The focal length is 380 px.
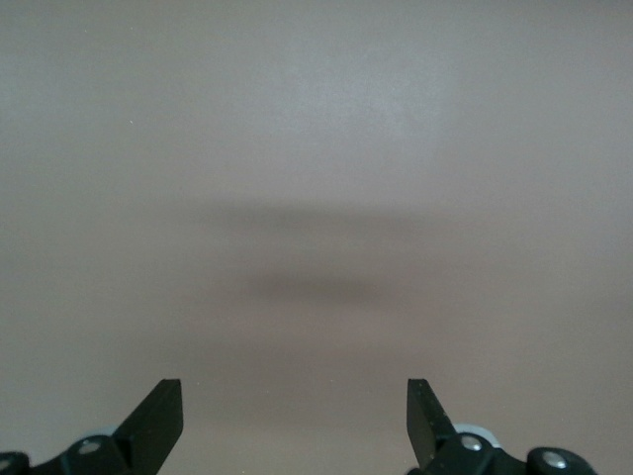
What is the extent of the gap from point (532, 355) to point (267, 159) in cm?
44.6

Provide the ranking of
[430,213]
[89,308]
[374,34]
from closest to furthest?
[374,34] < [430,213] < [89,308]

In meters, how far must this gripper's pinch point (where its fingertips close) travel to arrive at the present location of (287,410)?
0.441

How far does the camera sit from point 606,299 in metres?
0.503

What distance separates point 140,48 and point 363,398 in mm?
544

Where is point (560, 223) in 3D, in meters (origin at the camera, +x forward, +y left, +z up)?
(0.482, -0.305, 0.024)

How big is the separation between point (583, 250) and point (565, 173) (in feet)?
0.343

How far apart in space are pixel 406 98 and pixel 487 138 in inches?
4.33

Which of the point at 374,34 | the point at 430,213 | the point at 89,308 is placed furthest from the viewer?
the point at 89,308

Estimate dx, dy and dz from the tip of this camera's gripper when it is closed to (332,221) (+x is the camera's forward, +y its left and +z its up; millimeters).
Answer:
(330, -27, 89)

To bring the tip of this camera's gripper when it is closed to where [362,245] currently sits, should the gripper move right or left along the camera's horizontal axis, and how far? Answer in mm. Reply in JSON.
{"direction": "right", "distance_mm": 66}

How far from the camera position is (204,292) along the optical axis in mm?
525

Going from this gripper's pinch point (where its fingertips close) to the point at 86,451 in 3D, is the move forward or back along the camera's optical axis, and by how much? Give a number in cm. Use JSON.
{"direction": "back", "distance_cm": 6.3}

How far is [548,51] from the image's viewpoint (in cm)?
43.7

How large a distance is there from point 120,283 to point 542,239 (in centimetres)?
56.7

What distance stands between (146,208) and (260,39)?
256 mm

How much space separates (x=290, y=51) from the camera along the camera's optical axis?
17.71 inches

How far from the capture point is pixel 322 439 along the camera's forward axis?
0.572 meters

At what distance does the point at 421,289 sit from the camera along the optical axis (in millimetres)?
511

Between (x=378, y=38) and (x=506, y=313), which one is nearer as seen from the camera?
(x=378, y=38)

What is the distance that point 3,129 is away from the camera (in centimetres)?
48.6

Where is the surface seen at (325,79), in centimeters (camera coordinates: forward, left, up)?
(45.5, -0.7, 19.3)

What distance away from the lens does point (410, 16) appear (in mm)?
435

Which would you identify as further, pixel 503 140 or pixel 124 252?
pixel 124 252

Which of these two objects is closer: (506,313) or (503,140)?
(503,140)

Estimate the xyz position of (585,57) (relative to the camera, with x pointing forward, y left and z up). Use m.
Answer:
(0.437, -0.305, 0.211)

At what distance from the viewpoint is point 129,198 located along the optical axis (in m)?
0.500
